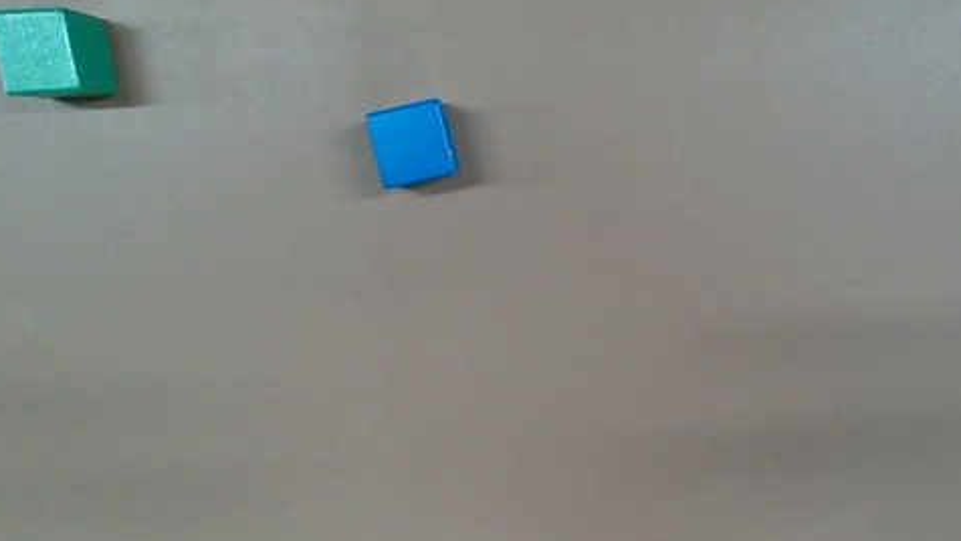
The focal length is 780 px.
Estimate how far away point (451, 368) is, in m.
0.61
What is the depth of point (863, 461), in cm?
63.9
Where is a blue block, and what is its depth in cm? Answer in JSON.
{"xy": [410, 134], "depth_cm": 51.3}
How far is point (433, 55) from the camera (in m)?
0.54
